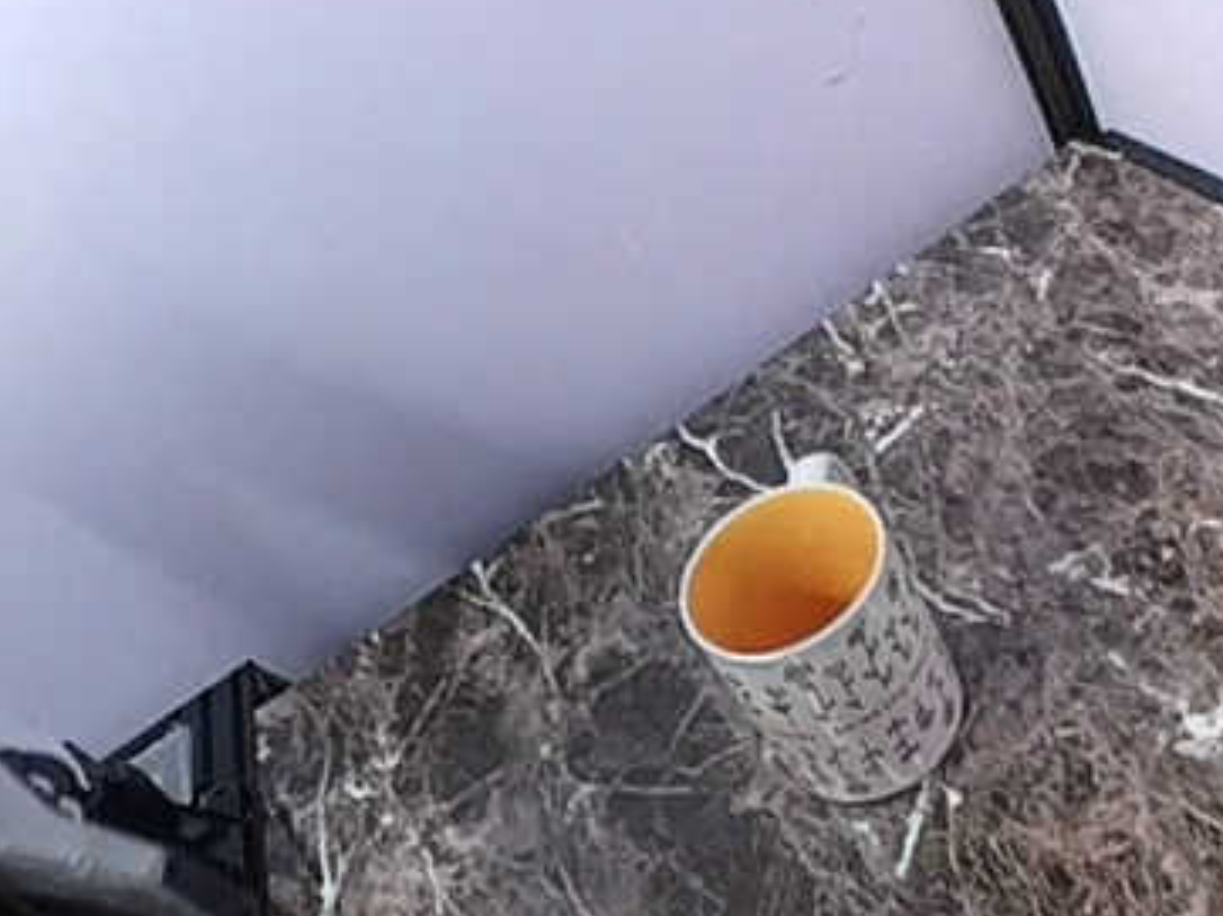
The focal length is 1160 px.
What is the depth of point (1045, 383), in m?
0.57
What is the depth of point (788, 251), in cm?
76.0
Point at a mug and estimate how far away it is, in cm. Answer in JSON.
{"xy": [782, 569], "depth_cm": 47.3}
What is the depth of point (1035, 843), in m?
0.41
